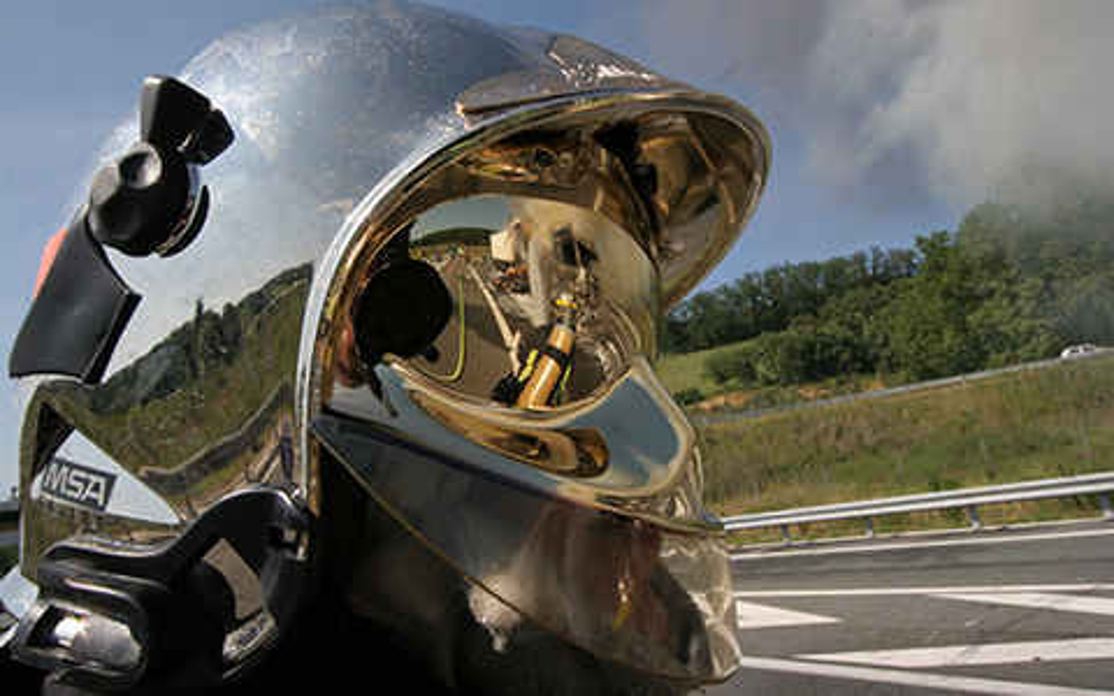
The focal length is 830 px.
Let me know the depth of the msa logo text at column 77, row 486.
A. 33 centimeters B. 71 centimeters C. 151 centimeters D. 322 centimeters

A

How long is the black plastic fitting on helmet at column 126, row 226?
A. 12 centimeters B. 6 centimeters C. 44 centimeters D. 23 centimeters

A

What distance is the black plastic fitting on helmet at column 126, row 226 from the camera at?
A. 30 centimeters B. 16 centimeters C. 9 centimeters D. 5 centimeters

A

